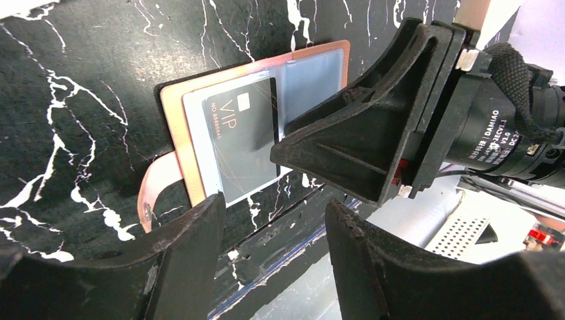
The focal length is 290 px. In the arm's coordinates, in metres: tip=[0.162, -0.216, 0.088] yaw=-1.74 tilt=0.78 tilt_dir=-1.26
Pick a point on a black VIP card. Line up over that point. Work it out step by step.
Black VIP card: at (243, 140)
Going straight down, the gripper lands at: (210, 151)
Error right in the image ≈ 0.026 m
Error up in the image ≈ -0.001 m
Image right, in the arm's axes = (cos(yaw), sin(yaw)) = (cos(-1.74), sin(-1.74)) = (-0.168, -0.986)
Image up, in the arm's axes = (-sin(yaw), cos(yaw)) = (0.986, -0.168)
Move = error right × image right + error up × image up = 0.026 × (-0.168, -0.986) + (-0.001) × (0.986, -0.168) = (-0.005, -0.025) m
New position = tip + move = (0.162, -0.216) + (-0.005, -0.025) = (0.157, -0.241) m
Distance to move = √((-0.005)² + (-0.025)²) = 0.025 m
Lined up before moving (within 0.02 m)? 0.025 ≥ 0.02, so no
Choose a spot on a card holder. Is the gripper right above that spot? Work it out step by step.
Card holder: at (180, 114)
Going straight down, the gripper lands at: (210, 151)
Error right in the image ≈ -0.014 m
Error up in the image ≈ 0.029 m
Image right, in the arm's axes = (cos(yaw), sin(yaw)) = (cos(-1.74), sin(-1.74)) = (-0.168, -0.986)
Image up, in the arm's axes = (-sin(yaw), cos(yaw)) = (0.986, -0.168)
Move = error right × image right + error up × image up = -0.014 × (-0.168, -0.986) + 0.029 × (0.986, -0.168) = (0.031, 0.009) m
New position = tip + move = (0.162, -0.216) + (0.031, 0.009) = (0.193, -0.207) m
Distance to move = √(0.031² + 0.009²) = 0.032 m
Lined up (within 0.02 m)? 0.032 ≥ 0.02, so no
